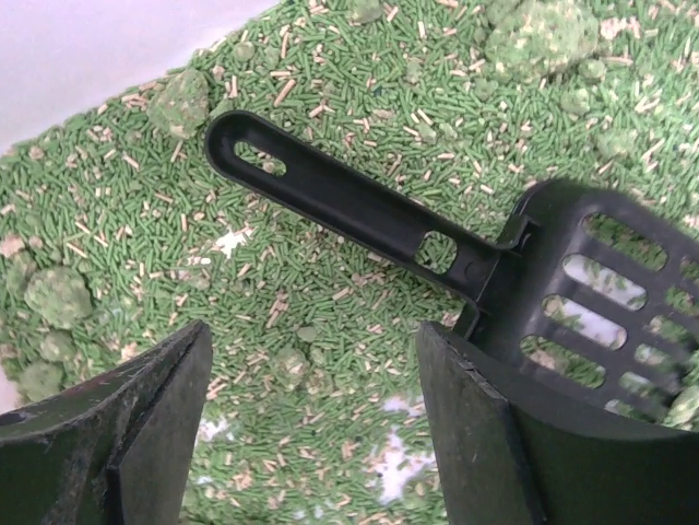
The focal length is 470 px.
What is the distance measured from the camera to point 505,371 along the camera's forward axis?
0.337 feet

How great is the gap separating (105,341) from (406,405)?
0.129 m

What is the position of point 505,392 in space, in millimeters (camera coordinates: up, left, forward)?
(-25, -29, 91)

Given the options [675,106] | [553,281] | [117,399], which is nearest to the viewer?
[117,399]

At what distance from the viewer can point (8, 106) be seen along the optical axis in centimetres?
18.8

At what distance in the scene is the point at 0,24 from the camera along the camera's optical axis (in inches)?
7.33

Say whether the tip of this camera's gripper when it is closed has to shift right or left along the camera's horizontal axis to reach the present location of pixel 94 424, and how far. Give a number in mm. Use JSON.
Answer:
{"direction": "left", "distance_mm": 30}

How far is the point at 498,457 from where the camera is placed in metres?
0.085

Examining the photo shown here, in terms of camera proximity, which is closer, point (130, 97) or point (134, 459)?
point (134, 459)

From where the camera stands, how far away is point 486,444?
0.092 meters

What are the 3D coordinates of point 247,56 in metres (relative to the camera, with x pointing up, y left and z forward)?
(0.078, 0.039, 0.178)

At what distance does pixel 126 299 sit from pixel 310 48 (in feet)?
0.404

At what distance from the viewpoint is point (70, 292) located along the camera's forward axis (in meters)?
0.180

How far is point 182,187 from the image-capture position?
7.23 inches

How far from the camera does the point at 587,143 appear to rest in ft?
0.624

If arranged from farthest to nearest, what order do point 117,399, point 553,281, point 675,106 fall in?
point 675,106 > point 553,281 > point 117,399

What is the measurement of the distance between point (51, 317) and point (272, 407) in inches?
3.74

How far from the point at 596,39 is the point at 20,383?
27.2 cm

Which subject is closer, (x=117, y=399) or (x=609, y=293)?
(x=117, y=399)

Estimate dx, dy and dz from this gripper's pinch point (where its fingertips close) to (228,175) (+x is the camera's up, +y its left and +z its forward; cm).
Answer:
(5.1, 3.1, 1.1)

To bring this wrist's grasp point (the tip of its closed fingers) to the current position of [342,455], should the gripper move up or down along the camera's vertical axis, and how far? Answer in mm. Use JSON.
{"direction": "down", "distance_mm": 62}

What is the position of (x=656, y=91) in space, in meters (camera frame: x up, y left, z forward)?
(0.068, -0.122, 0.192)

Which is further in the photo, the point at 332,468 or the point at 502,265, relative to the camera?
the point at 332,468

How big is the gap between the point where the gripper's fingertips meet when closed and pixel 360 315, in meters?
0.047

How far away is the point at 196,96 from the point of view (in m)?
0.173

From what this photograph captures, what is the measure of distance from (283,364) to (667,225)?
152mm

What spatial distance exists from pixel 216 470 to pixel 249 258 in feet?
0.303
